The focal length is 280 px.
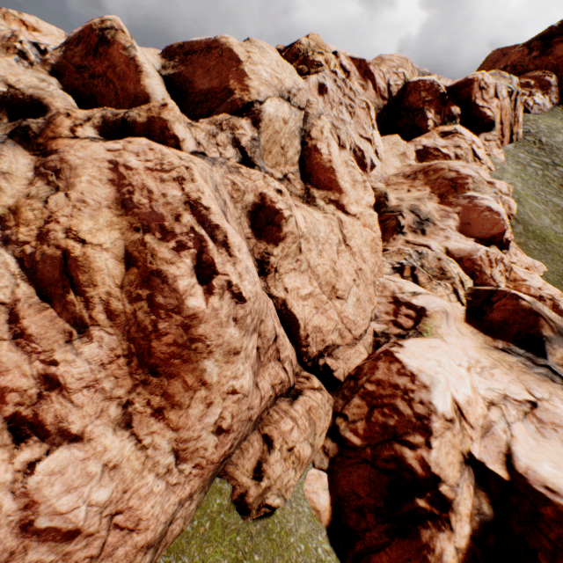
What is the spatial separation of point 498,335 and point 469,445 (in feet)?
18.9

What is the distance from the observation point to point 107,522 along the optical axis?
4.03 m

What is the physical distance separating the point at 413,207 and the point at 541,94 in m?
34.0

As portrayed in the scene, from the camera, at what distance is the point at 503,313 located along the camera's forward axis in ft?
33.4

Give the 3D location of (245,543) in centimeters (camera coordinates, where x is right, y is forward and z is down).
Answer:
(-61, 483, 449)

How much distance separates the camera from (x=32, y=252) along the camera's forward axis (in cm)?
436

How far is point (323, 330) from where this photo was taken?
7410 mm

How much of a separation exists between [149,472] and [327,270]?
19.6 ft

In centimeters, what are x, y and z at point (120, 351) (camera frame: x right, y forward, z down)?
(-235, 413, 103)

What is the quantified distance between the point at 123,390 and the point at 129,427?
23.4 inches

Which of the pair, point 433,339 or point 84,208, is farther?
point 433,339

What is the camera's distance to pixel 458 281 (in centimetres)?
1181

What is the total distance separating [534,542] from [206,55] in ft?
42.5

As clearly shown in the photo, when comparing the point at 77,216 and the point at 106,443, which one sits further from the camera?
the point at 77,216

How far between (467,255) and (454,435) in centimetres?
996

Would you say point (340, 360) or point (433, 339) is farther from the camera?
point (433, 339)

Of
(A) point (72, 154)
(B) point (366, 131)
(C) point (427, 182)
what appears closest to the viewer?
(A) point (72, 154)

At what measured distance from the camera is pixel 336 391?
7.53 metres

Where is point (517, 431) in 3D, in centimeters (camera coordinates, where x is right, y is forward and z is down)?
(534, 636, 339)

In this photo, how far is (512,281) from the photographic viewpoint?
14062 millimetres

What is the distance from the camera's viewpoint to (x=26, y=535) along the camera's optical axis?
3570 millimetres

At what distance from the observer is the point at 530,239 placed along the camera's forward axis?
17484mm

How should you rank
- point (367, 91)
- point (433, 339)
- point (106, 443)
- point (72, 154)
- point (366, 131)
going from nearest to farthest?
point (106, 443) → point (72, 154) → point (433, 339) → point (366, 131) → point (367, 91)
